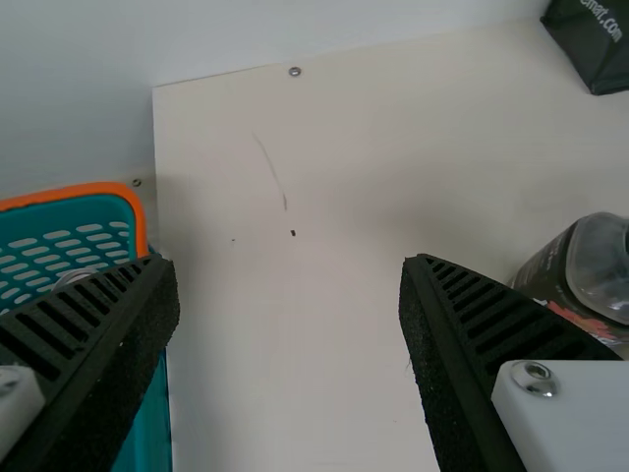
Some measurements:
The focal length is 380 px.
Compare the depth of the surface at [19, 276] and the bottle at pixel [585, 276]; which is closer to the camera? The bottle at pixel [585, 276].
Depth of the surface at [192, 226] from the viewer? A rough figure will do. 379 mm.
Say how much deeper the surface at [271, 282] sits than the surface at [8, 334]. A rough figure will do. 272 mm.
